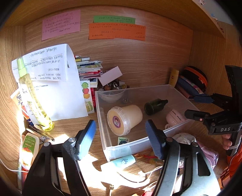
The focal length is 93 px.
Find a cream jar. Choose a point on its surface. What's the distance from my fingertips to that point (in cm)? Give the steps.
Where the fingertips would meet: pixel (121, 121), depth ~ 13.1 cm
Cream jar: pixel (125, 119), depth ~ 18.5 cm
Ahead = object depth - fingertip depth = 18.5 - 13.1 = 5.4 cm
Right of the fingertips ~ 1.0 cm
Down from the fingertips ~ 0.9 cm
Distance = sqrt(ahead**2 + right**2 + down**2) = sqrt(5.4**2 + 1.0**2 + 0.9**2) = 5.6 cm
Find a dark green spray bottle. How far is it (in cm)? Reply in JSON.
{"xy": [154, 106], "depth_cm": 26.2}
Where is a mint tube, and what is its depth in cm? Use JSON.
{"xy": [119, 162], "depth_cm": 15.3}
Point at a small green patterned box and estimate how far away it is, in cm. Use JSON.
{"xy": [122, 140], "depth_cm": 19.3}
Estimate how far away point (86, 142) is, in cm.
7.9
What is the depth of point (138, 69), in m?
0.372
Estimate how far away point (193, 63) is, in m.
0.386
